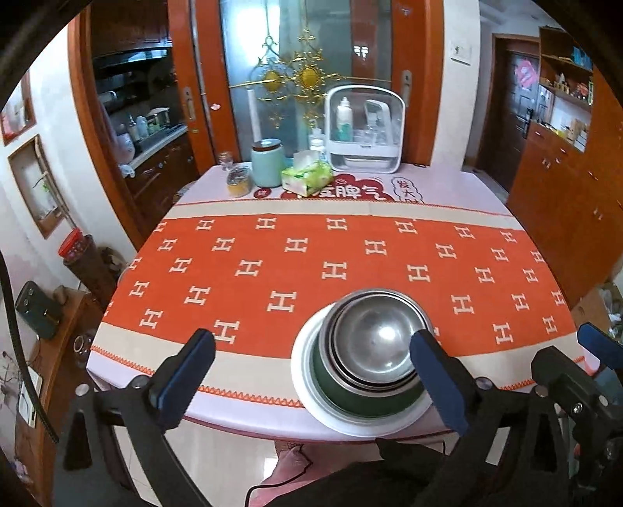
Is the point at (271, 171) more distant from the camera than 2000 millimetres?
No.

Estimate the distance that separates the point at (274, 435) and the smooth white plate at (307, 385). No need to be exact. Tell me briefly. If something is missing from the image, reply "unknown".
Around 92 millimetres.

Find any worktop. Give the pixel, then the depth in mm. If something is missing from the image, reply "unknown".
(447, 187), 704 millimetres

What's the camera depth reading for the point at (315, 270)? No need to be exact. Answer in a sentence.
Its depth is about 470 millimetres.

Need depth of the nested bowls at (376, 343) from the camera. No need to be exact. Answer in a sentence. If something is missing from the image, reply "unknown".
The nested bowls at (376, 343) sit about 268 millimetres away.

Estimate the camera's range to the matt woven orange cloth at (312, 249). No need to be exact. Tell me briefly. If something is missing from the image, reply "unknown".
About 510 millimetres.

